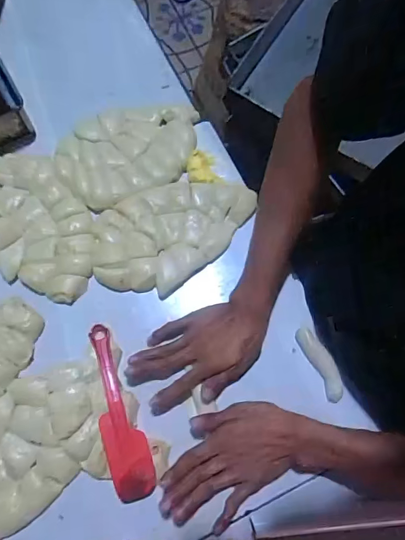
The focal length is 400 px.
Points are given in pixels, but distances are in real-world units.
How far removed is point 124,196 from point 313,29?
62.2cm

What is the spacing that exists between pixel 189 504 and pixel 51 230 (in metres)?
0.374

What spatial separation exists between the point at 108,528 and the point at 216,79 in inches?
51.13

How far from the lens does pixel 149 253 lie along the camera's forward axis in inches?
20.79

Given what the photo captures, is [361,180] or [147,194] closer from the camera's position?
[361,180]

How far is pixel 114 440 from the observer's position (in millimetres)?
449

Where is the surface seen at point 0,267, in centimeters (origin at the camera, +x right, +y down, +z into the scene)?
(-26.0, -0.1, 52.7)

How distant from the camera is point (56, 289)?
514mm

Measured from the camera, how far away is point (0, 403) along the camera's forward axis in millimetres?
470

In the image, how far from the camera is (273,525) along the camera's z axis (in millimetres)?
425

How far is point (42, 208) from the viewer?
21.57 inches

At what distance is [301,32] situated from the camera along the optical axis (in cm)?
88.1

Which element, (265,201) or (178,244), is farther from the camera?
(178,244)

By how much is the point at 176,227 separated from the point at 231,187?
0.095 meters

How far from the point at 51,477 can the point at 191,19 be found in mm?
1912

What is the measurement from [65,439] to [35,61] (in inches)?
20.14

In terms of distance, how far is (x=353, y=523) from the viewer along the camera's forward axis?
1.380 ft

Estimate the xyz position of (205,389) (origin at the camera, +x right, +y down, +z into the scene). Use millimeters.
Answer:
(4, 142, 464)

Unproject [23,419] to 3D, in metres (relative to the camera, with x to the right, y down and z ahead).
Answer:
(-0.209, 0.176, 0.463)

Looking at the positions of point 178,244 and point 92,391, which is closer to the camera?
point 92,391

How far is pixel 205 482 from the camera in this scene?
1.409ft
